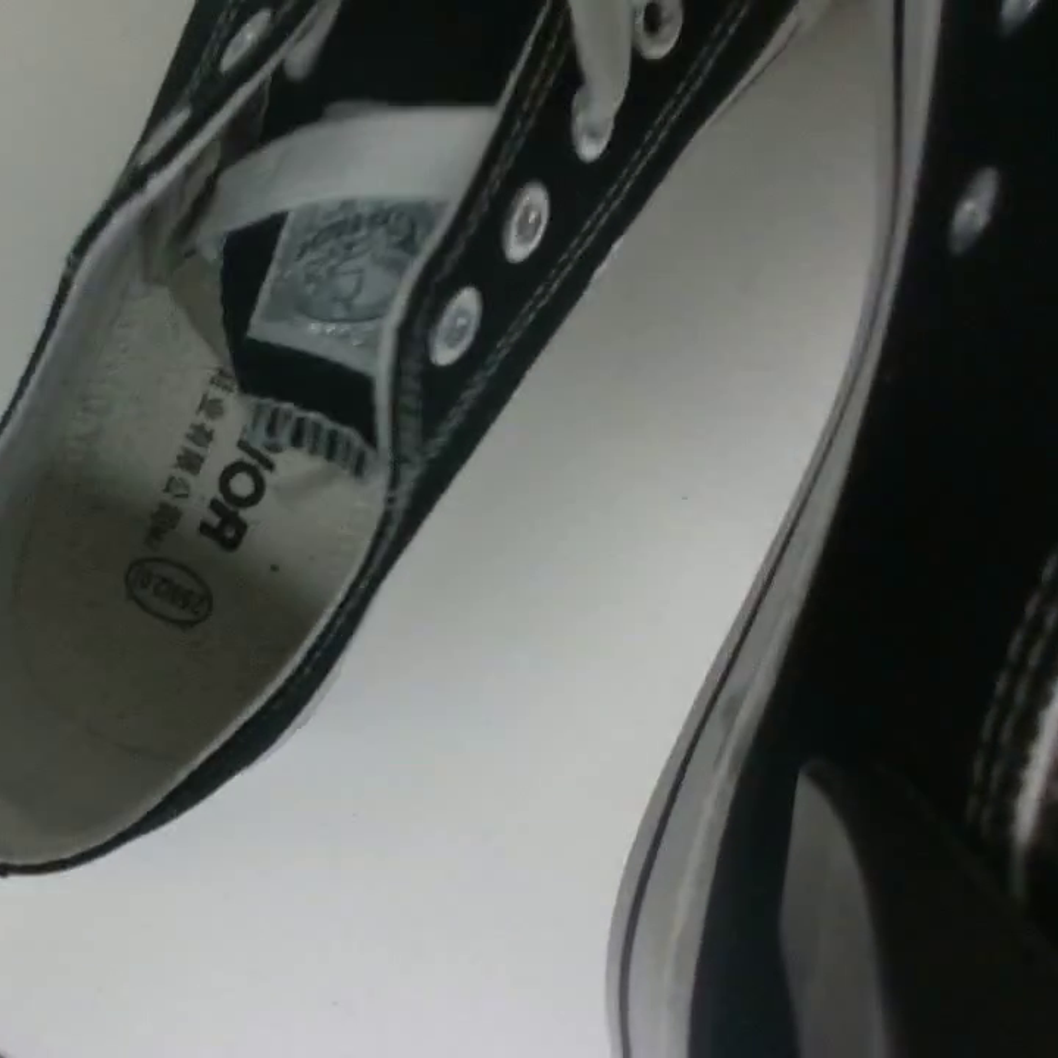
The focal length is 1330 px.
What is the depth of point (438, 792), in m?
0.26
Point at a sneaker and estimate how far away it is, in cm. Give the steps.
Pixel: (403, 159)
Edges: (91, 222), (449, 482)
Apparent size = sqrt((449 - 91)^2 + (482 - 222)^2) = 442 px
True size ≈ 6.0 cm
Depth = focal length * true size / apparent size = 1330 * 6.0 / 442 = 18.1 cm
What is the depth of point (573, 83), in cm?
16.9
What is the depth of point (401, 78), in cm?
16.9
